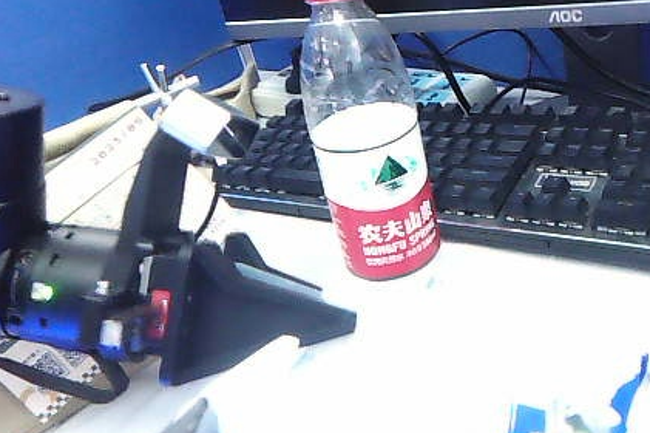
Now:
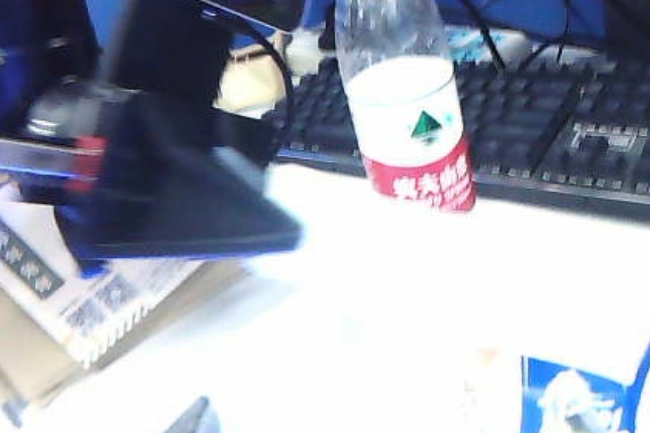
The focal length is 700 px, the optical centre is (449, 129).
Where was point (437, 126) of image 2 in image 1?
[402, 171]
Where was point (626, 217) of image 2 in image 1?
[588, 257]
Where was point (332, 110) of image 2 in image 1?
[298, 153]
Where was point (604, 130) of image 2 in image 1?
[566, 173]
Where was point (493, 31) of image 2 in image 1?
[458, 74]
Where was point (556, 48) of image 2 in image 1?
[520, 90]
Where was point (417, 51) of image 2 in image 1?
[381, 97]
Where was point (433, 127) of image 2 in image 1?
[397, 172]
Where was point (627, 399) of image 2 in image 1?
out of view
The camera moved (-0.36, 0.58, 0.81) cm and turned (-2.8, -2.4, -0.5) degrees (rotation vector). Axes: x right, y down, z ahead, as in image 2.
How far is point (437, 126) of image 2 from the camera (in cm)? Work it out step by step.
In image 1: (402, 171)
Lens distortion: small
Corrected for the turn = (402, 171) rotated by (2.8, 2.4, 0.5) degrees = (431, 136)
Shift in y = 136 − 126 = 10 px
Pixels from centre = 136 − 129 = 7 px
Depth = (focal length × move down − pixels from centre × move ahead) / shift = (700 × 0.58 − 7 × 0.81) / 10 = (406 − 5.67) / 10 = 400.33 / 10 = 40.0 cm
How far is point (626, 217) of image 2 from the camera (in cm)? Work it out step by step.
In image 1: (588, 257)
Lens distortion: small
Corrected for the turn = (588, 257) rotated by (2.8, 2.4, 0.5) degrees = (617, 224)
Shift in x = 617 − 626 = -9 px, too small to triangulate
Estimated depth ≈ 45.5 cm
